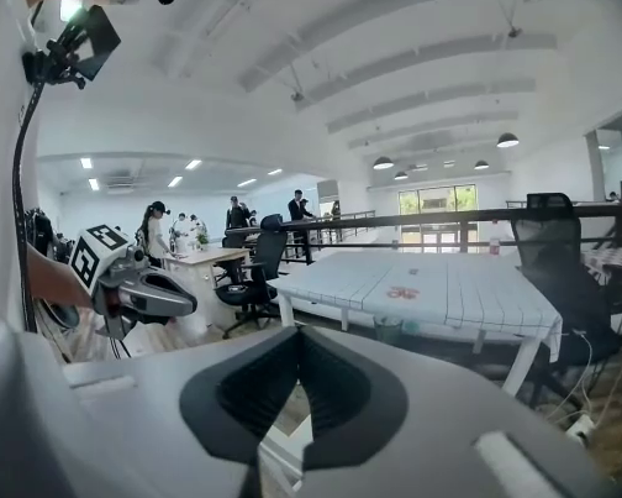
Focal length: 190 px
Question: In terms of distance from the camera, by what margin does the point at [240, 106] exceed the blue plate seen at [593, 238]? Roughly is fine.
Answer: not in frame

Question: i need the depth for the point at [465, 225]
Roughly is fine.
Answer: around 1.1 metres

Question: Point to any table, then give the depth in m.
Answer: [449, 287], 0.7 metres

